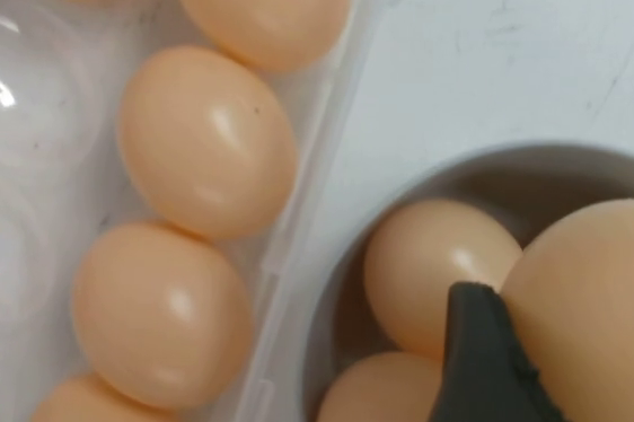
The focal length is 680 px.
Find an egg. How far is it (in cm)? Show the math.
Location: (207, 140)
Opposite edges: (124, 96), (290, 193)
Apparent span = √((290 - 124)² + (193 - 96)²) = 192 px
True span ≈ 4.9 cm
Depth = focal length · true span / apparent span = 680 · 4.9 / 192 = 17.4 cm
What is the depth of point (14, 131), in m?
0.207
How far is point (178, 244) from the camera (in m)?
0.180
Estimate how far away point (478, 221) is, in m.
0.173
